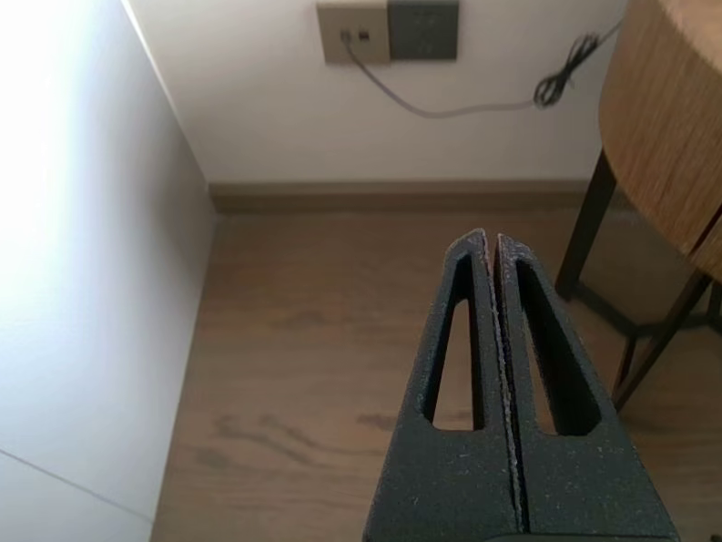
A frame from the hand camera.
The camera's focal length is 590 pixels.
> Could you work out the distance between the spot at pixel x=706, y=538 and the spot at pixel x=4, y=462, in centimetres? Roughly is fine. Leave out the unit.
82
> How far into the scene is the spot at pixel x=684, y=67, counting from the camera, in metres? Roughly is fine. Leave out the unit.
0.39
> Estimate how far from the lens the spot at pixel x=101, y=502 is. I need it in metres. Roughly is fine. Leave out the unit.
0.72
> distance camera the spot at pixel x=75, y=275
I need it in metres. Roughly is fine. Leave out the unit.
0.67
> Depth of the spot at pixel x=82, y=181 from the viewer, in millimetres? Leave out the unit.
677
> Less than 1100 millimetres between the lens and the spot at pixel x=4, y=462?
yes
